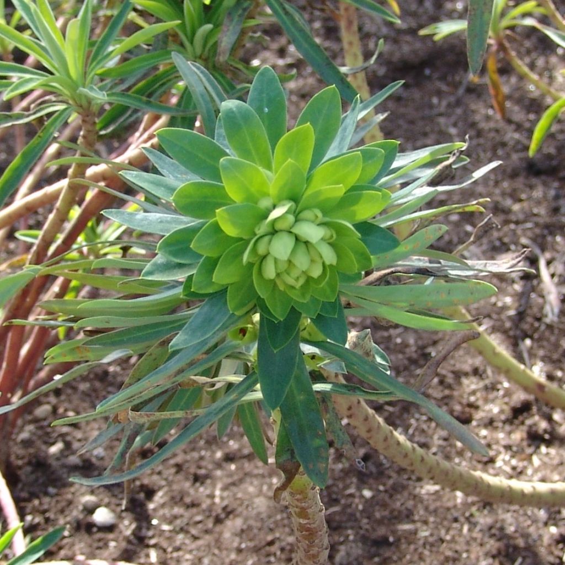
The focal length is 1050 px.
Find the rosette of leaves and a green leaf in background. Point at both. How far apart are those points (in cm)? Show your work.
Rosette of leaves: at (275, 206), depth ≈ 41.7 cm
Green leaf in background: at (401, 392), depth ≈ 44.0 cm
Difference across the image ≈ 9.3 cm
Depth difference = 44.0 - 41.7 = 2.3 cm
Total distance = √(difference across the image² + depth difference²) = √(9.3² + 2.3²) = 9.6 cm
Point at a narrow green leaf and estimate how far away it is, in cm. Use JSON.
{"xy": [306, 425], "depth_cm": 45.5}
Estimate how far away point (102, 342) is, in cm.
46.7
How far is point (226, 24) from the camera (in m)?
0.59
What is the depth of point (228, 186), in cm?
41.0
